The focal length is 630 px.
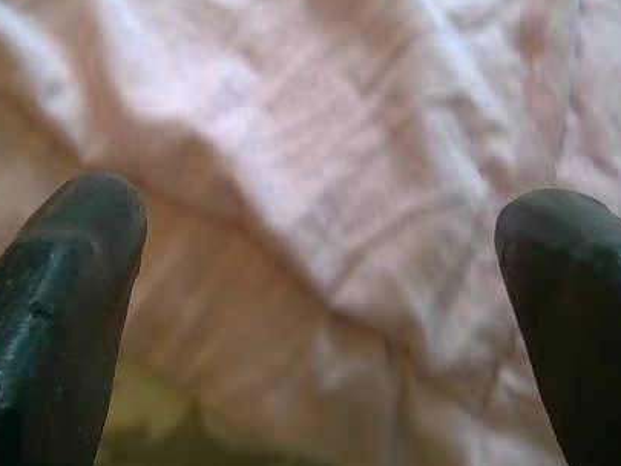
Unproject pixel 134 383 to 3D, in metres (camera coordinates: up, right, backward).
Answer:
(-0.053, -0.062, -0.219)

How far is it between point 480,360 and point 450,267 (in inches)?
1.14

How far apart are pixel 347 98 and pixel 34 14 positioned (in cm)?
11.1

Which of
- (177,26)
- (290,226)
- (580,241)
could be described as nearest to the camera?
(580,241)

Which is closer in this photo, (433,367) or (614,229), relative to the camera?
(614,229)

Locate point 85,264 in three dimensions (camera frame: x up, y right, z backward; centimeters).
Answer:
(-0.4, -2.6, -7.1)

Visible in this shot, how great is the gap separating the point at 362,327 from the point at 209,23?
0.396 feet

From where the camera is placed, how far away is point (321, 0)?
224mm

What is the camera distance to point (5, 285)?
65mm

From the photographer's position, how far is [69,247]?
0.234ft

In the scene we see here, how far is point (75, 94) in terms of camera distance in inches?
7.78

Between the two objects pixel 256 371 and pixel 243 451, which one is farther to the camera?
pixel 243 451

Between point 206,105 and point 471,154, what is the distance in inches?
3.47

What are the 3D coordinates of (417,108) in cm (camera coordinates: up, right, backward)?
(4.2, 3.5, -20.6)

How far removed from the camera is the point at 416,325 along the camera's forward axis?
0.628ft

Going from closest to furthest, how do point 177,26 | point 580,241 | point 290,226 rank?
point 580,241, point 290,226, point 177,26

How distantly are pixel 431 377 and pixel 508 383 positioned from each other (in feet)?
0.074

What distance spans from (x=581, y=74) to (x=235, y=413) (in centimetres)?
16.4

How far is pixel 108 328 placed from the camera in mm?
81

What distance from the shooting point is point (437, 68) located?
0.210 metres

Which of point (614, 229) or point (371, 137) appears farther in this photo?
point (371, 137)

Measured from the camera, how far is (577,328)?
0.080 m

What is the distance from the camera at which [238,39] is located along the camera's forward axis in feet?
0.719
